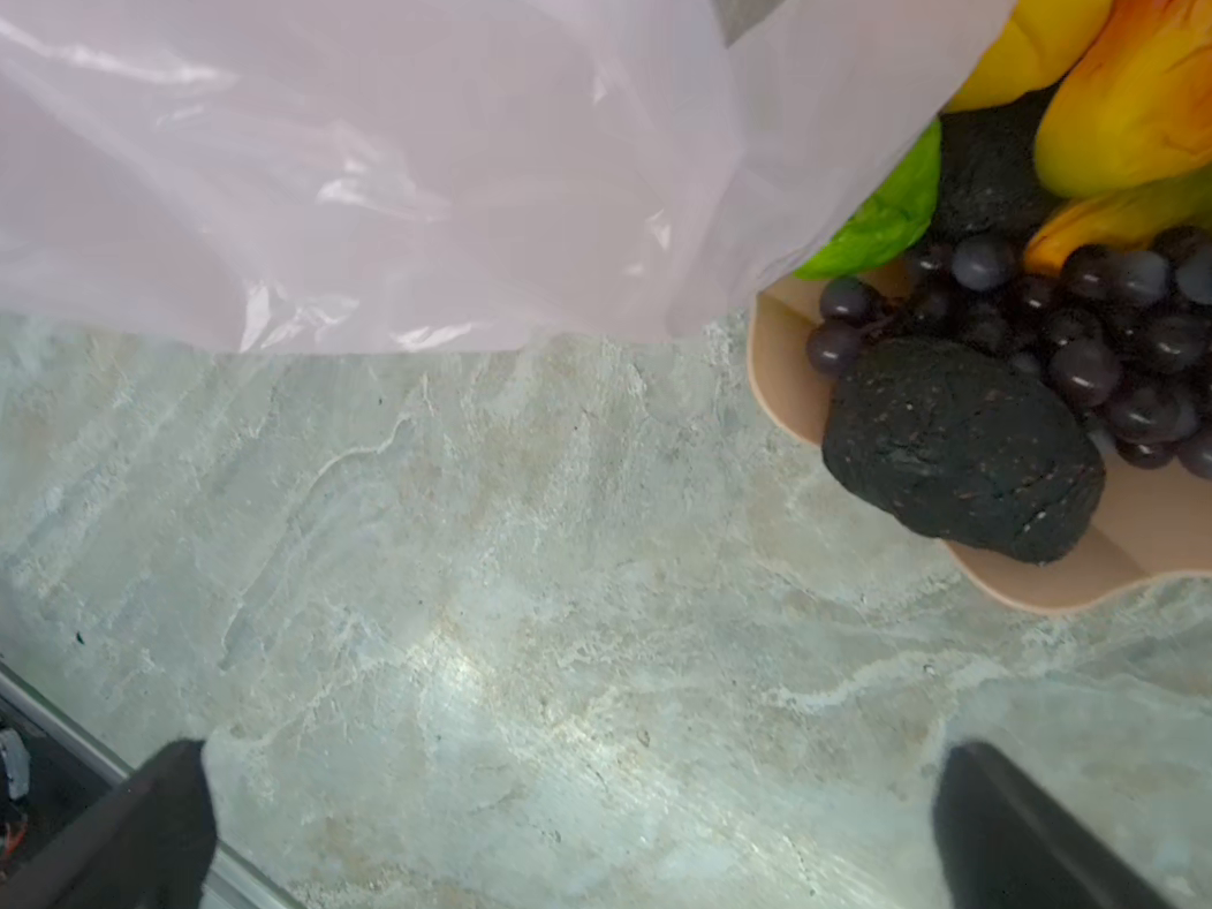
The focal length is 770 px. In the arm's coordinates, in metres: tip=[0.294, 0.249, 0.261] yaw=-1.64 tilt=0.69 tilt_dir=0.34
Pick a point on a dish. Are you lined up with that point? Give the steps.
Dish: pixel (1205, 560)
Going straight down, the gripper lands at: (773, 567)
Error right in the image ≈ 0.138 m
Error up in the image ≈ 0.012 m
Image right, in the arm's axes = (cos(yaw), sin(yaw)) = (cos(-1.64), sin(-1.64)) = (-0.069, -0.998)
Image up, in the arm's axes = (-sin(yaw), cos(yaw)) = (0.998, -0.069)
Move = error right × image right + error up × image up = 0.138 × (-0.069, -0.998) + 0.012 × (0.998, -0.069) = (0.002, -0.139) m
New position = tip + move = (0.294, 0.249) + (0.002, -0.139) = (0.296, 0.110) m
Length of the move = √(0.002² + (-0.139)²) = 0.139 m
Lined up (within 0.02 m)? 0.139 ≥ 0.02, so no
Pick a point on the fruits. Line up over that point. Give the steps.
Fruits: pixel (1205, 37)
Going straight down, the gripper lands at: (773, 567)
Error right in the image ≈ 0.132 m
Error up in the image ≈ 0.149 m
Image right, in the arm's axes = (cos(yaw), sin(yaw)) = (cos(-1.64), sin(-1.64)) = (-0.069, -0.998)
Image up, in the arm's axes = (-sin(yaw), cos(yaw)) = (0.998, -0.069)
Move = error right × image right + error up × image up = 0.132 × (-0.069, -0.998) + 0.149 × (0.998, -0.069) = (0.140, -0.142) m
New position = tip + move = (0.294, 0.249) + (0.140, -0.142) = (0.434, 0.107) m
Length of the move = √(0.140² + (-0.142)²) = 0.199 m
Lined up before moving (within 0.02 m)? 0.199 ≥ 0.02, so no
